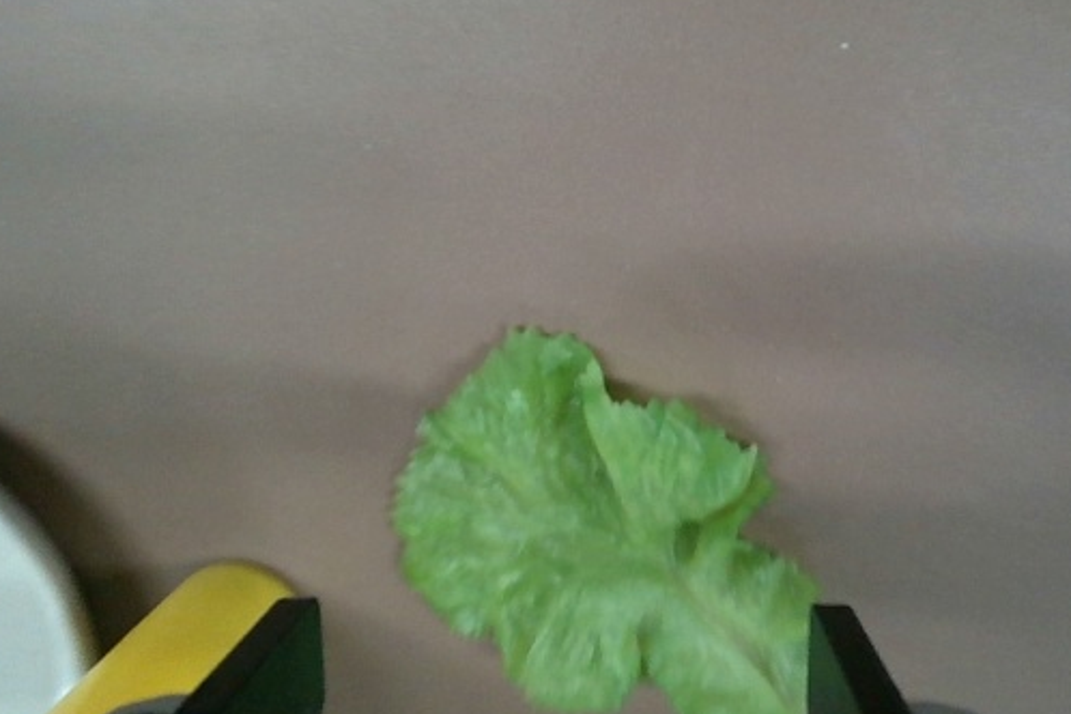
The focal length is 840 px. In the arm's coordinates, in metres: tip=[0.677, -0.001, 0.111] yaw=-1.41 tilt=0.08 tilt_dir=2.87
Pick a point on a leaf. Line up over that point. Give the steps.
Leaf: pixel (566, 519)
Where the gripper would land: (599, 456)
Error right in the picture ≈ -0.012 m
Error up in the picture ≈ -0.024 m
Picture right, in the arm's axes = (cos(yaw), sin(yaw)) = (cos(-1.41), sin(-1.41)) = (0.160, -0.987)
Picture up, in the arm's axes = (-sin(yaw), cos(yaw)) = (0.987, 0.160)
Move = error right × picture right + error up × picture up = -0.012 × (0.160, -0.987) + (-0.024) × (0.987, 0.160) = (-0.026, 0.008) m
Goal = tip + move = (0.677, -0.001) + (-0.026, 0.008) = (0.651, 0.007) m
Distance to move = √((-0.026)² + 0.008²) = 0.027 m
Lined up to begin with (within 0.02 m)? 0.027 ≥ 0.02, so no
